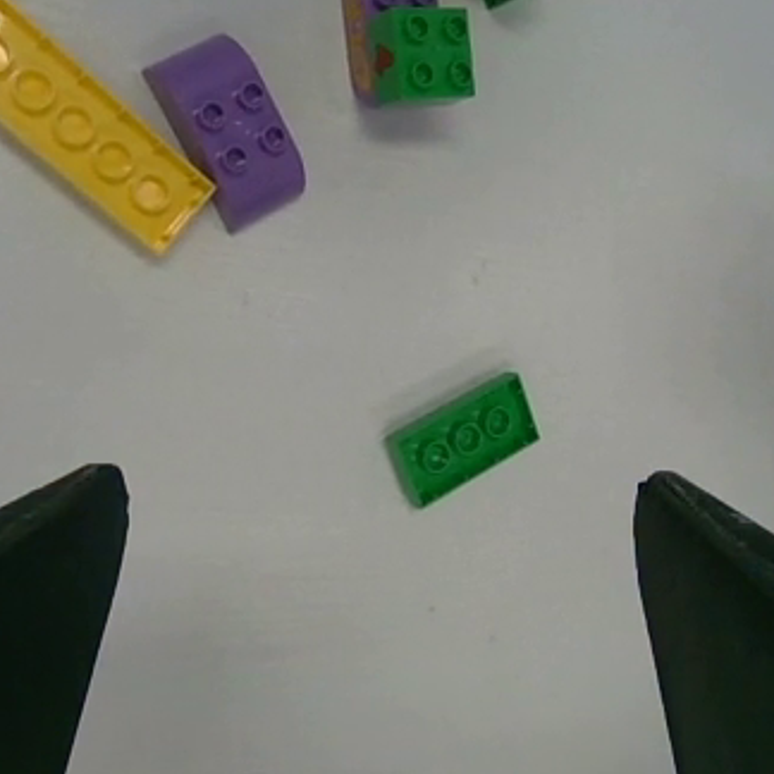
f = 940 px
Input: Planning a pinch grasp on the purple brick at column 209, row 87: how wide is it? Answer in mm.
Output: 33 mm
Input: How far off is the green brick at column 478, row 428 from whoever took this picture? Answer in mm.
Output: 381 mm
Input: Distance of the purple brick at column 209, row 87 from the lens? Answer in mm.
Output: 310 mm
